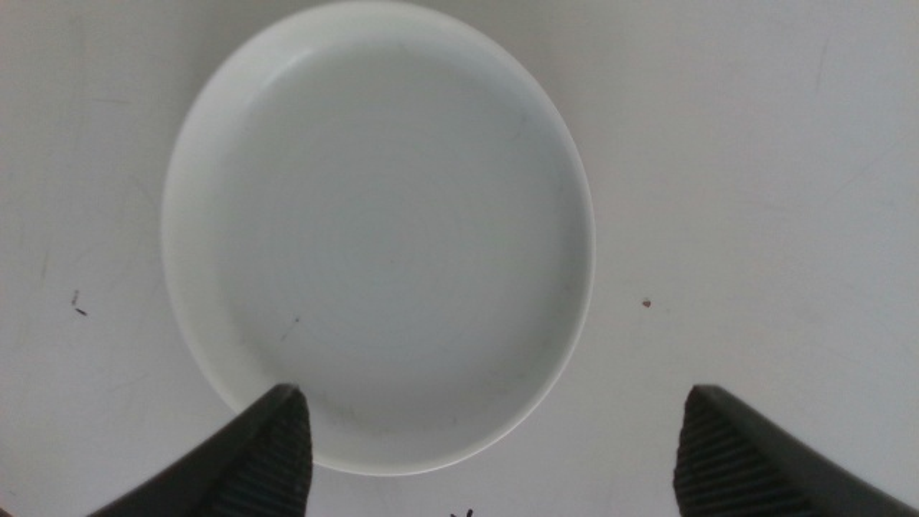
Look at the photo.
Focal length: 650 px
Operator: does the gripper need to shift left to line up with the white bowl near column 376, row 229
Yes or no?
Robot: yes
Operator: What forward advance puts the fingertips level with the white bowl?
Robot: Approx. 17.0 cm.
